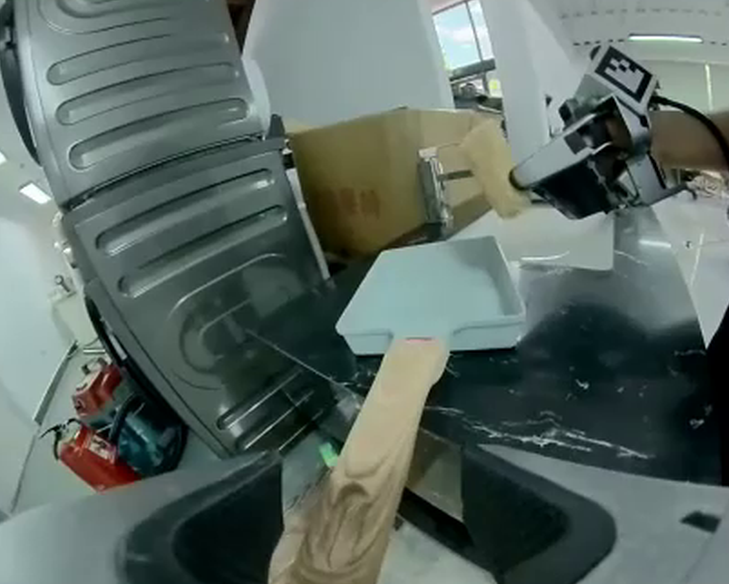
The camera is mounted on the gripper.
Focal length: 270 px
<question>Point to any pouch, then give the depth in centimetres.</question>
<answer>I don't see any pouch in this image.</answer>
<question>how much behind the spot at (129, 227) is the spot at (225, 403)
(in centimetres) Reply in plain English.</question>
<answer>The extra depth of the spot at (225, 403) over the spot at (129, 227) is 18.6 cm.</answer>
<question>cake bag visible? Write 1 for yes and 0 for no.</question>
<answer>0</answer>
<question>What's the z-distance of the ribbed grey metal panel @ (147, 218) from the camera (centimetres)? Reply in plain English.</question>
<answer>Seen from the camera, the ribbed grey metal panel @ (147, 218) lies at a depth of 46.0 cm.</answer>
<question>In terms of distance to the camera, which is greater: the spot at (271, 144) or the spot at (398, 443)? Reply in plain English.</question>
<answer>In terms of distance to the camera, between the spot at (271, 144) and the spot at (398, 443) the larger belongs to the spot at (271, 144).</answer>
